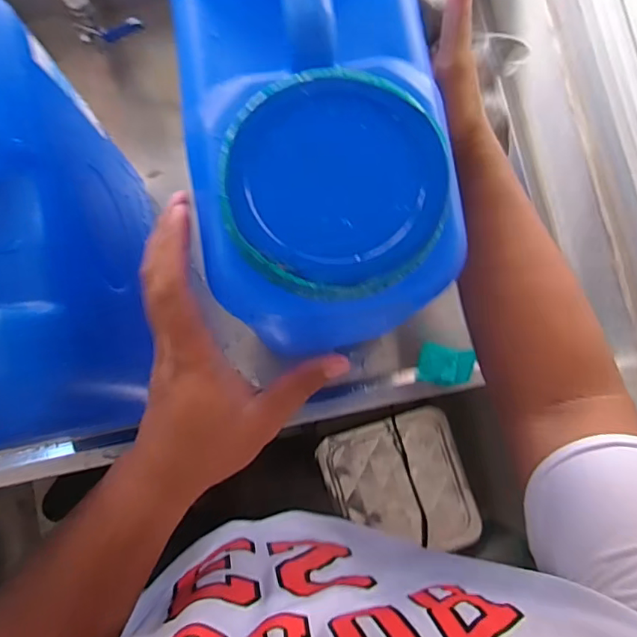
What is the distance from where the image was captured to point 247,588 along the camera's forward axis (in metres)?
0.396

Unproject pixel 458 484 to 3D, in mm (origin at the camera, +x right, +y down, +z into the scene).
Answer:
(285, 337, 1103)

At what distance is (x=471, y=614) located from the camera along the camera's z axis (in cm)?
30.7

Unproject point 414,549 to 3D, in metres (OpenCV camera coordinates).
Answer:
(0.086, 0.207, 0.484)

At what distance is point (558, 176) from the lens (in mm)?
667

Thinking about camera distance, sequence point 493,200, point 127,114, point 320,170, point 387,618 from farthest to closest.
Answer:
1. point 127,114
2. point 493,200
3. point 387,618
4. point 320,170

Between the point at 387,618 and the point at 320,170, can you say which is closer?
the point at 320,170

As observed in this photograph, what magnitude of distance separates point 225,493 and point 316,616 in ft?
3.546

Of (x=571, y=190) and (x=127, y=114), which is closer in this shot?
(x=571, y=190)

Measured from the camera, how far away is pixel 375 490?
1.105 meters

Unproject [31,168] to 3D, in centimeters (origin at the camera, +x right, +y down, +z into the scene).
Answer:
(-19.7, -10.2, 37.1)

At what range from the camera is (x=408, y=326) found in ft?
2.859

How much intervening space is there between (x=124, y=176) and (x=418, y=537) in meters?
0.891

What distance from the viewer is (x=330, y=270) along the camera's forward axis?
278 millimetres

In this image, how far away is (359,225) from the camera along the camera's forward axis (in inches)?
11.07

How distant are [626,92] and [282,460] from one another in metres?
1.106

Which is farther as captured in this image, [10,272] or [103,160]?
[103,160]

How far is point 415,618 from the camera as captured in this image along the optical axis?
1.031 ft

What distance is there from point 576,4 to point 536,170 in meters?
0.194

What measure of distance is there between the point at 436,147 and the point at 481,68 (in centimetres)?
30.1

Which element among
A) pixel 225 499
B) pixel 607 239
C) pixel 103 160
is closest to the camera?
pixel 103 160

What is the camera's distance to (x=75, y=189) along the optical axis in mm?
427

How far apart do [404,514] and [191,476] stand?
33.87 inches
